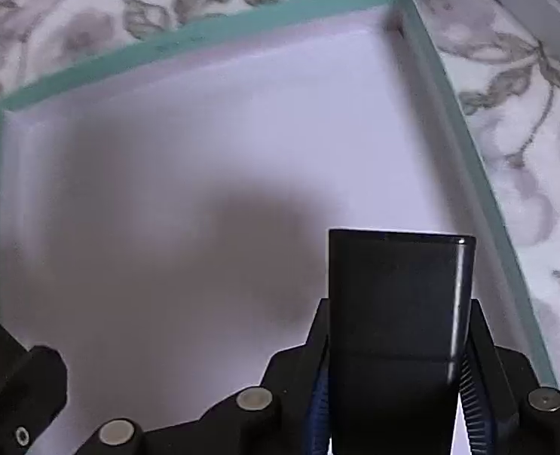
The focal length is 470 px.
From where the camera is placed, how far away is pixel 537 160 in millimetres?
190

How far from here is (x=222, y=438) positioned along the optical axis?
0.073m

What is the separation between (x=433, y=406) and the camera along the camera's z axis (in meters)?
0.090

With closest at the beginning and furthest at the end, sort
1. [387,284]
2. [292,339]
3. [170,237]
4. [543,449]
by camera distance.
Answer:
[543,449]
[387,284]
[292,339]
[170,237]

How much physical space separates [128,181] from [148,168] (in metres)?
0.012

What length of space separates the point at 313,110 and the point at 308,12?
0.050 metres

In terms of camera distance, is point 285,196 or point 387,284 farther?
point 285,196

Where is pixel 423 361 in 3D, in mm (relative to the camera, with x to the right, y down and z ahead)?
(28, 28, 88)

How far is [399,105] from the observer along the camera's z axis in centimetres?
20.8

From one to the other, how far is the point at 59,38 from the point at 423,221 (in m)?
0.254

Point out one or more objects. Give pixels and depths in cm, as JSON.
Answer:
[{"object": "black charger", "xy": [397, 338], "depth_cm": 8.9}]

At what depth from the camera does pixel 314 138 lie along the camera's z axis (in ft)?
0.687

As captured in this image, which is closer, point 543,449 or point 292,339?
point 543,449

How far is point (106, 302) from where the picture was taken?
0.204m

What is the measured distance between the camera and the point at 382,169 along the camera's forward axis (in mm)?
200

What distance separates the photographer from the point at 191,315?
195 mm

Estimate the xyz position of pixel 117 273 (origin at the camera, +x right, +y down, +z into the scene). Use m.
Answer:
(-0.077, 0.022, 0.207)
